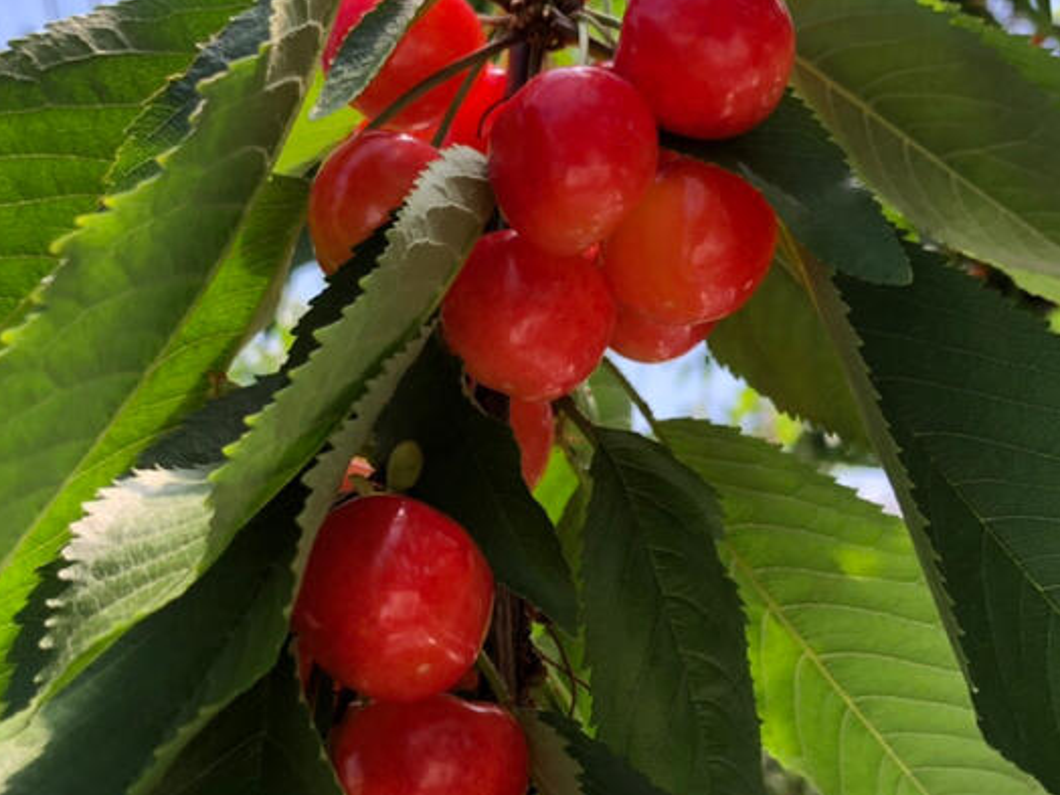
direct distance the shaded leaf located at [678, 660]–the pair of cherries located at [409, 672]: 4 cm
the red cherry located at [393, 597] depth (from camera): 26 cm
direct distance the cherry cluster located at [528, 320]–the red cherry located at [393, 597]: 4 cm
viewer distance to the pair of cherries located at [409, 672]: 27 cm
